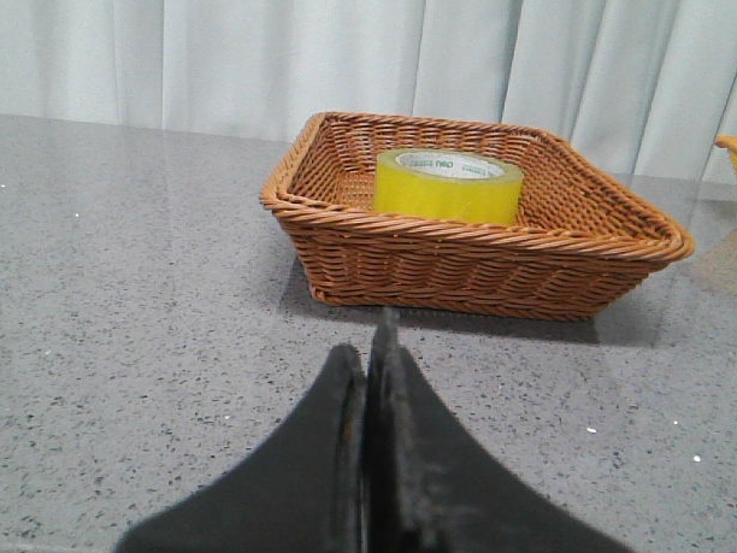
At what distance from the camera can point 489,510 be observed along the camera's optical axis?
6.2 cm

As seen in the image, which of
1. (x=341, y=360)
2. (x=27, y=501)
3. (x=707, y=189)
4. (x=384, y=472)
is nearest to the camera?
(x=384, y=472)

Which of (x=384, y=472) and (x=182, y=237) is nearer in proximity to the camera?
(x=384, y=472)

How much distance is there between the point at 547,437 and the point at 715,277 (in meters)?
0.282

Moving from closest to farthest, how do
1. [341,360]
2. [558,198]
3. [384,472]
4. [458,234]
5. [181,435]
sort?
[384,472], [341,360], [181,435], [458,234], [558,198]

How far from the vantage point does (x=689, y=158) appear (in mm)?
777

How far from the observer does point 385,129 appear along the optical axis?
598 mm

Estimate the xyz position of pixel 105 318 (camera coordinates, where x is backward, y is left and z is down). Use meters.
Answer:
(-0.319, 0.140, 0.022)

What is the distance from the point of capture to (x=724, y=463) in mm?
255

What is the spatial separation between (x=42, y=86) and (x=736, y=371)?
79.2cm

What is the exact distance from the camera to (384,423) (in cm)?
9.0

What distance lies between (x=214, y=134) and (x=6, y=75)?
26.0 centimetres

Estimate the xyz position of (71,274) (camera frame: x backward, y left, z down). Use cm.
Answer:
(-36.3, 18.0, -0.2)

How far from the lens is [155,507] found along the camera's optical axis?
0.677 ft

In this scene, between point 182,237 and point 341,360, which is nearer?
point 341,360

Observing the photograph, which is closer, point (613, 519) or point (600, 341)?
point (613, 519)

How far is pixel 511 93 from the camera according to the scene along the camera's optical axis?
2.409 feet

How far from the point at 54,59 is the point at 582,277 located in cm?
69.9

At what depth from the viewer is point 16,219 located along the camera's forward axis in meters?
0.436

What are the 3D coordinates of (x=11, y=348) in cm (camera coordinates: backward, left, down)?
(-28.5, 16.9, 3.4)

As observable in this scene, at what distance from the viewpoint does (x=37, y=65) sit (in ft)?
2.396

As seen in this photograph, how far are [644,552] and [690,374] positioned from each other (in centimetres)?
14.2

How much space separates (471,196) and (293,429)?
0.334 m
